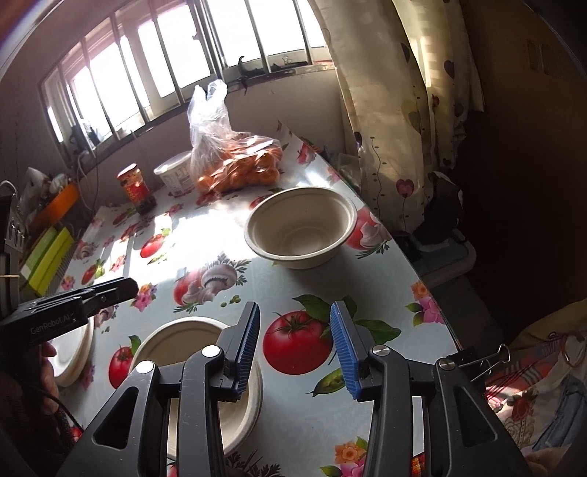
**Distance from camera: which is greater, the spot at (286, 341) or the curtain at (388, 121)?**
The curtain at (388, 121) is more distant.

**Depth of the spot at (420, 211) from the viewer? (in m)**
That's 0.445 metres.

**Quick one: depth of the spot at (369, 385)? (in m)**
That's 0.066 metres.

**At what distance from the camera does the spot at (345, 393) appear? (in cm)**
About 16.0 centimetres.

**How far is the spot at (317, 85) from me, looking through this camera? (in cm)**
I'd say 56.4 centimetres.

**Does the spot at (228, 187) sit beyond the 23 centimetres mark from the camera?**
yes

